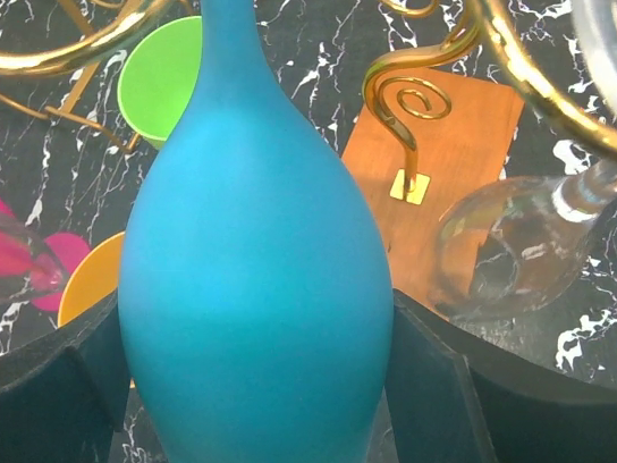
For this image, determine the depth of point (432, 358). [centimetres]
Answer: 9.8
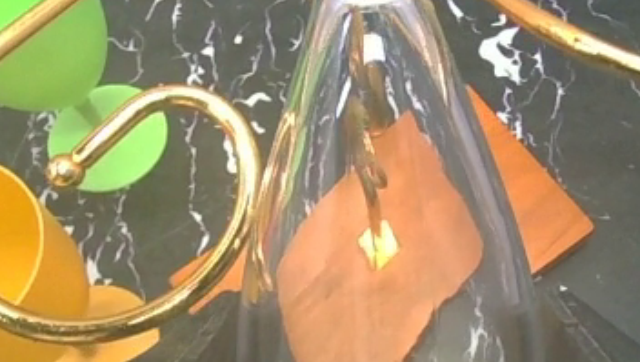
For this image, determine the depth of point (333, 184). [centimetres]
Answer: 11.2
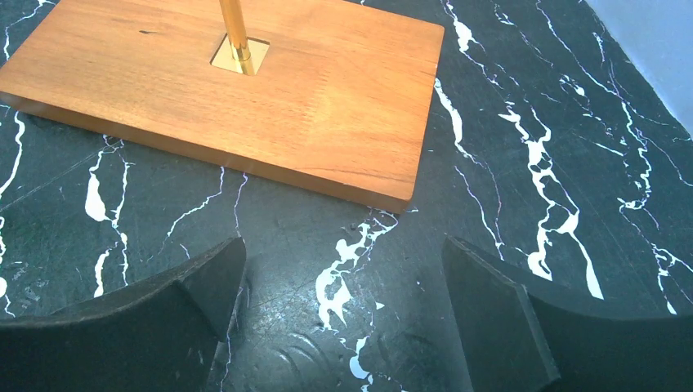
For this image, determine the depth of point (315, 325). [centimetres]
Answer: 16.0
